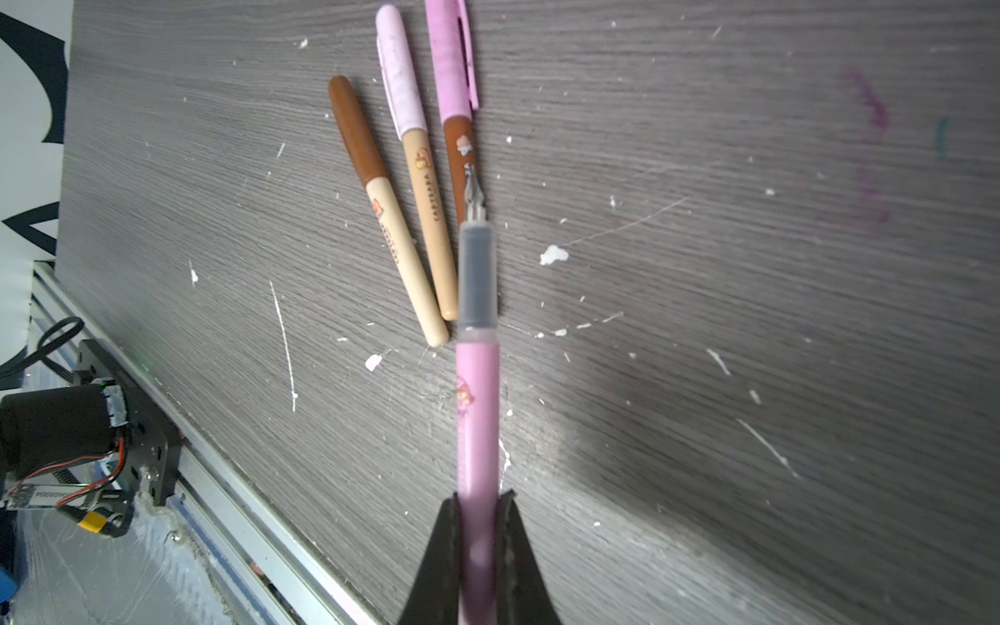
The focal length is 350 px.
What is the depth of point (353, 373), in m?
0.190
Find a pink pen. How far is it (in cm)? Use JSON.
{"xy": [477, 352], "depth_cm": 9.0}
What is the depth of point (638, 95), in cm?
12.2
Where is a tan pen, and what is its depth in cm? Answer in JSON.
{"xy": [352, 122], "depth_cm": 17.1}
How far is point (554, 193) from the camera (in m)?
0.136
